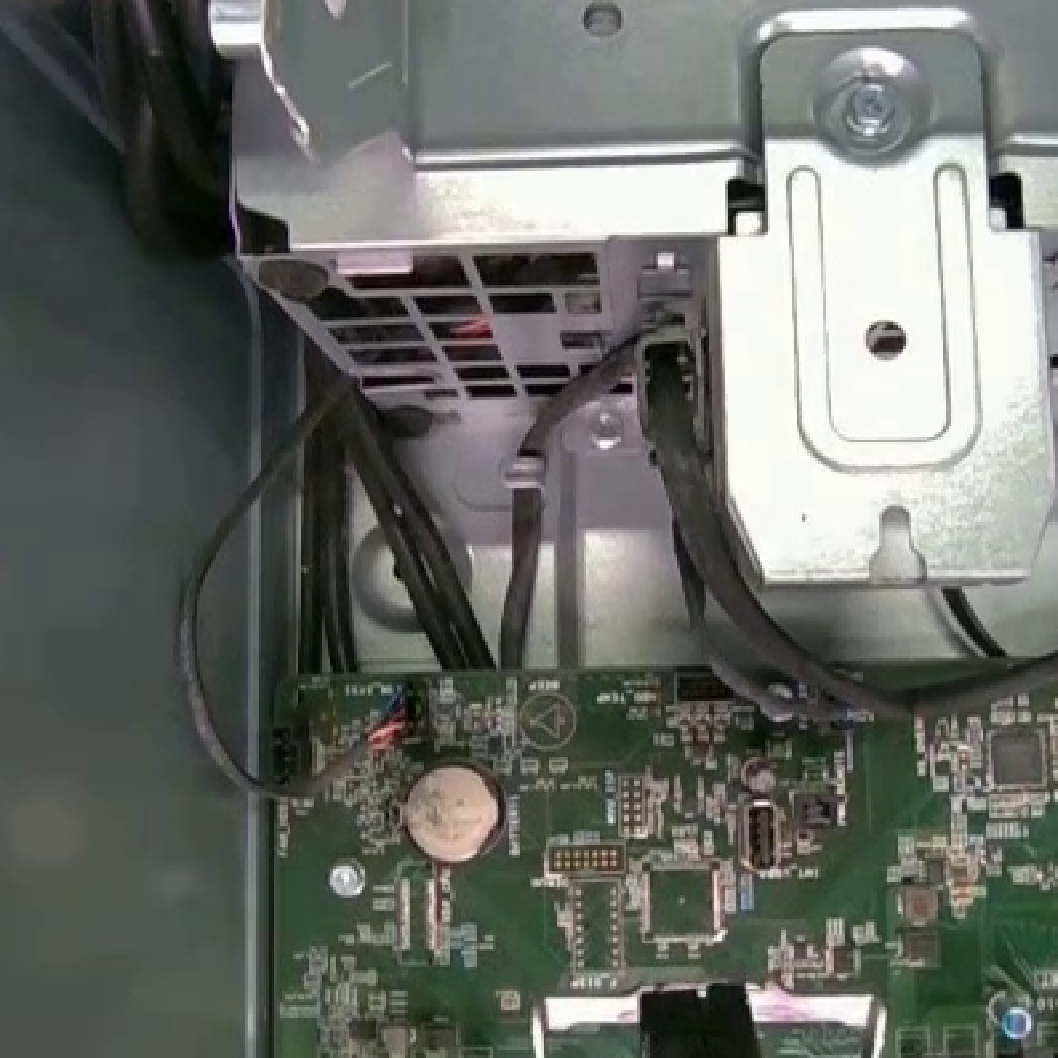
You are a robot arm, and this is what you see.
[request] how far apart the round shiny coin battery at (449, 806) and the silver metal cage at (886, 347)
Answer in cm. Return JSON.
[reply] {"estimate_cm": 13.0}
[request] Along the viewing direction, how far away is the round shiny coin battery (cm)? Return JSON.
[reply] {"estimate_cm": 22.4}
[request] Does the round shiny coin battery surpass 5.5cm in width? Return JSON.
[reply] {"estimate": false}
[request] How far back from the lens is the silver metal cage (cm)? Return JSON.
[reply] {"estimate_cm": 15.7}
